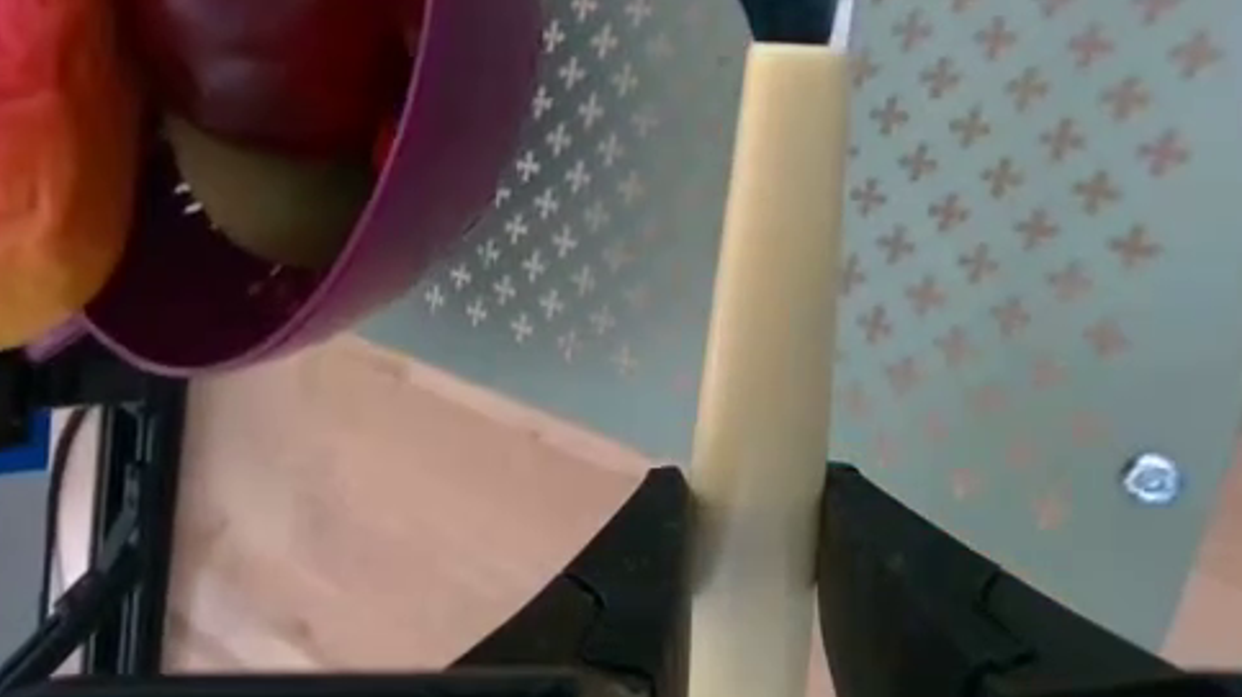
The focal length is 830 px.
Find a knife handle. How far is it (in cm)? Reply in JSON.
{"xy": [772, 333], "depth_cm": 9.4}
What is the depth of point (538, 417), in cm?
41.2
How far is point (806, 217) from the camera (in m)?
0.093
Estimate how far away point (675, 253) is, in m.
0.189
